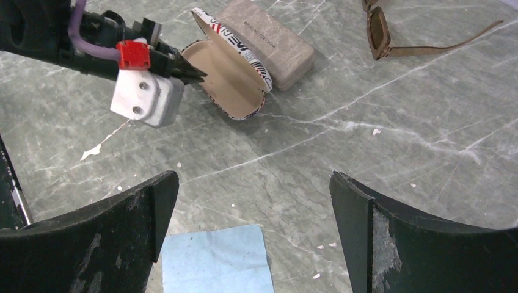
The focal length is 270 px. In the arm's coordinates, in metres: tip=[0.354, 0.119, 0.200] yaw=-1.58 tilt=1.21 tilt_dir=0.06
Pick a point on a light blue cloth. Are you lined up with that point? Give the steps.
Light blue cloth: at (214, 262)
Spot straight below the gripper: (288, 210)
Offset right in the image ≈ -0.091 m
Offset up in the image ≈ -0.061 m
Image right, in the arm's axes = (cos(yaw), sin(yaw)) = (cos(-1.58), sin(-1.58)) = (-0.009, -1.000)
Image up, in the arm's axes = (-sin(yaw), cos(yaw)) = (1.000, -0.009)
Move = offset right × image right + offset up × image up = -0.091 × (-0.009, -1.000) + (-0.061) × (1.000, -0.009) = (-0.060, 0.092) m
New position = tip + move = (0.354, 0.119) + (-0.060, 0.092) = (0.294, 0.211) m
Distance to move = √((-0.060)² + 0.092²) = 0.110 m
Lined up (within 0.02 m)? 0.110 ≥ 0.02, so no
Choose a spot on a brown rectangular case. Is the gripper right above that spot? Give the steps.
Brown rectangular case: at (284, 52)
Spot straight below the gripper: (288, 210)
Offset right in the image ≈ 0.006 m
Offset up in the image ≈ 0.203 m
Image right, in the arm's axes = (cos(yaw), sin(yaw)) = (cos(-1.58), sin(-1.58)) = (-0.009, -1.000)
Image up, in the arm's axes = (-sin(yaw), cos(yaw)) = (1.000, -0.009)
Move = offset right × image right + offset up × image up = 0.006 × (-0.009, -1.000) + 0.203 × (1.000, -0.009) = (0.203, -0.008) m
New position = tip + move = (0.354, 0.119) + (0.203, -0.008) = (0.557, 0.111) m
Distance to move = √(0.203² + (-0.008)²) = 0.203 m
Lined up (within 0.02 m)? 0.203 ≥ 0.02, so no
